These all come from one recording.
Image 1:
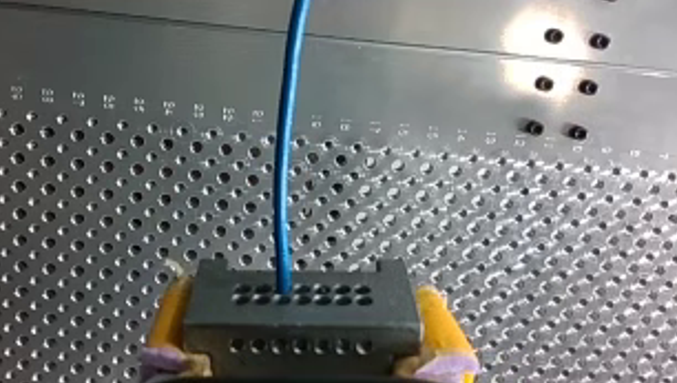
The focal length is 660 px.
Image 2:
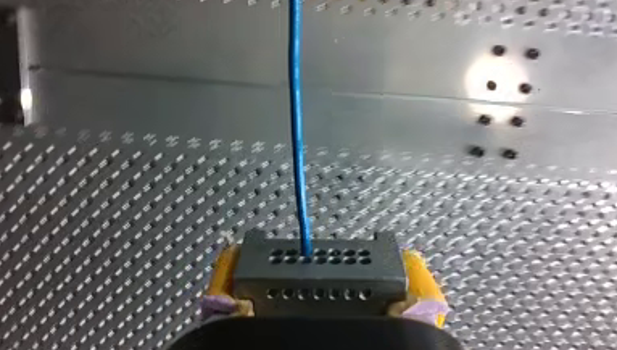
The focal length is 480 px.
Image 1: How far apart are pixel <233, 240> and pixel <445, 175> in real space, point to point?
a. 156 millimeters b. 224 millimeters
a.
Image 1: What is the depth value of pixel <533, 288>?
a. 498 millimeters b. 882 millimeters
a.
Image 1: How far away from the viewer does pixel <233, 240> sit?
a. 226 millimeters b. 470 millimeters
b.
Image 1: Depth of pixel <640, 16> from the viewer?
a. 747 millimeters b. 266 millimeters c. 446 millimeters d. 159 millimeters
c.
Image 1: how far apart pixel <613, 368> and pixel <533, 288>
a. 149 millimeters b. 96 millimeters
b.
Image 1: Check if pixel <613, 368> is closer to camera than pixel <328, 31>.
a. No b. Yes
a.
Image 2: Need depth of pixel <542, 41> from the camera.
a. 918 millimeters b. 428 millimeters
b.
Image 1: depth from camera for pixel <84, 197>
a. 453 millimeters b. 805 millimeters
a.
